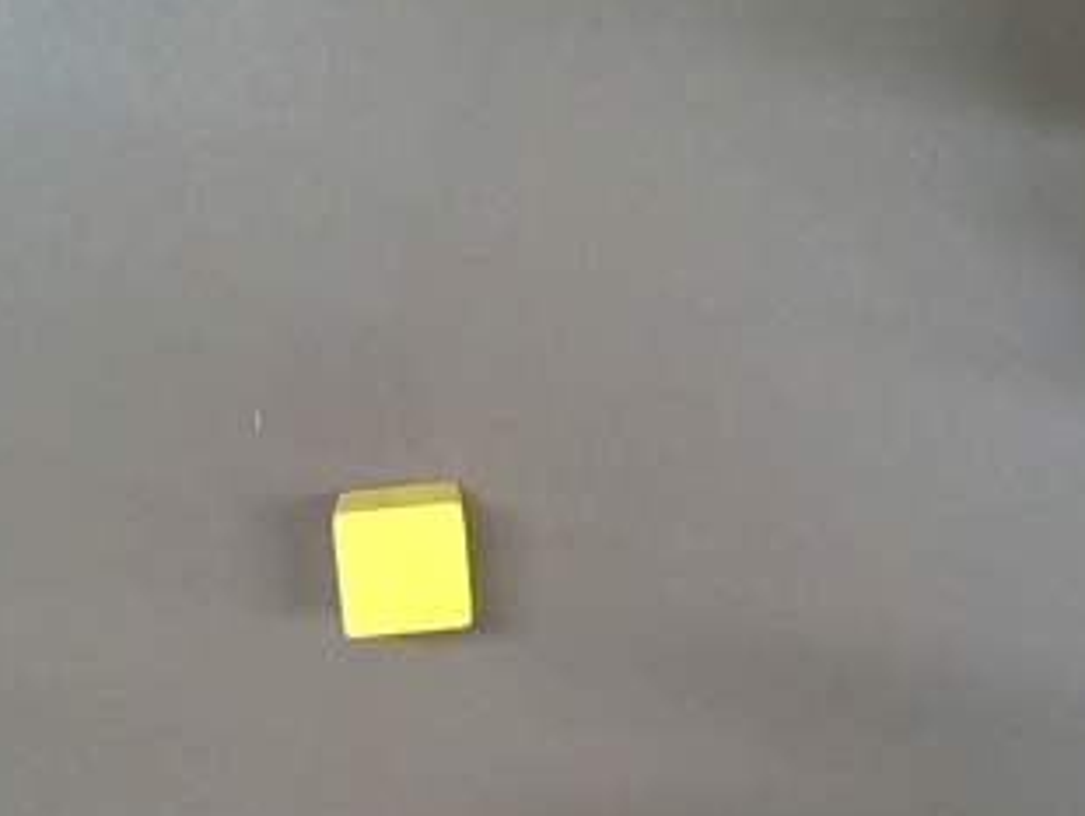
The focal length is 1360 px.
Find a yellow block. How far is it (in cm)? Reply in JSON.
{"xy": [407, 558], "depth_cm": 51.7}
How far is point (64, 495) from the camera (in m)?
0.558
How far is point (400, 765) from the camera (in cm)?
58.7
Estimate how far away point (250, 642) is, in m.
0.574
